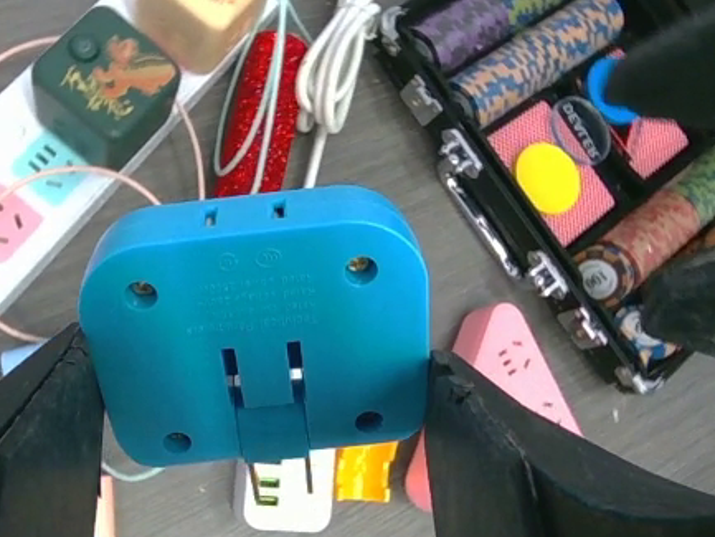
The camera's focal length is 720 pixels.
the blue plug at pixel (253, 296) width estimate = 64 millimeters
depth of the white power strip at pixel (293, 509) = 388 millimeters
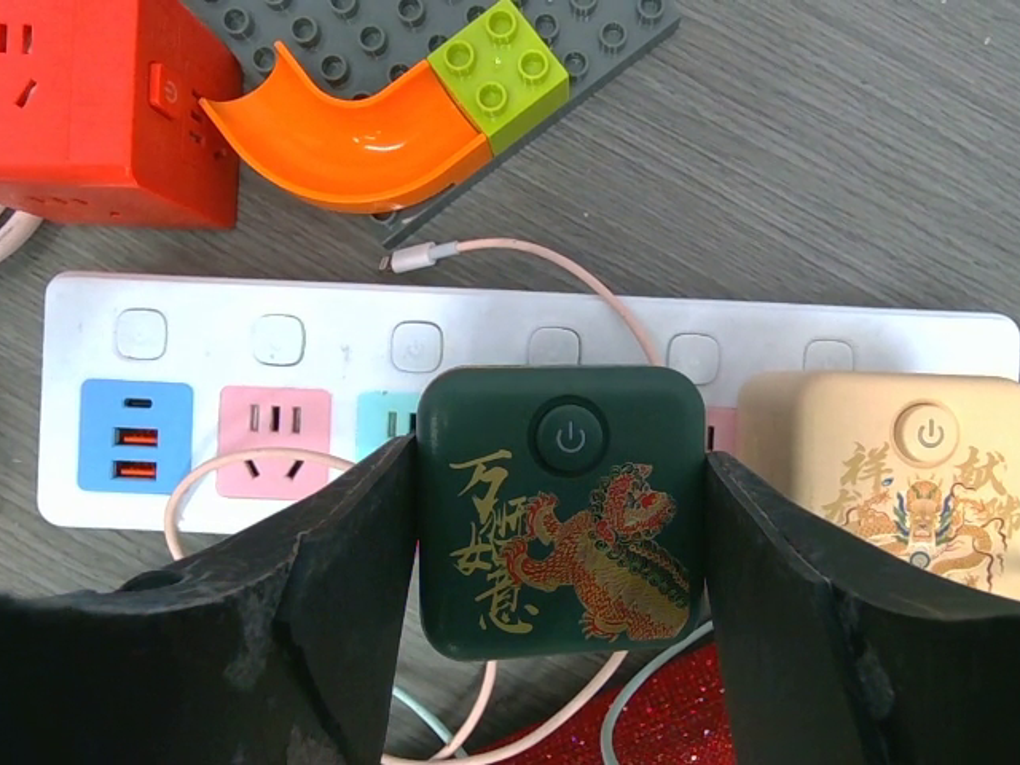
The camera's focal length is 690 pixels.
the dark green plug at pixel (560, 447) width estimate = 54 millimeters
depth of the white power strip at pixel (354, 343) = 208 millimeters
